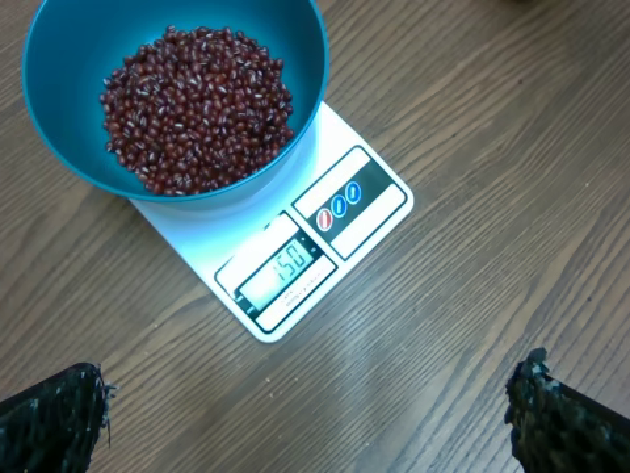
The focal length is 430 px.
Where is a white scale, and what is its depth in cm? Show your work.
Position in the image: (272, 248)
Endpoints: (200, 275), (356, 133)
Size in pixels = √((356 − 200)² + (275 − 133)²) = 211 px
Actual size ≈ 15.1 cm
Depth = focal length × actual size / size in pixels = 430 × 15.1 / 211 = 30.8 cm
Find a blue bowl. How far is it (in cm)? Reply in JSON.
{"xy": [88, 32], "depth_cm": 26.6}
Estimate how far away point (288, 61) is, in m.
0.294
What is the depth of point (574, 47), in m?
0.361
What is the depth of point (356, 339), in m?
0.304
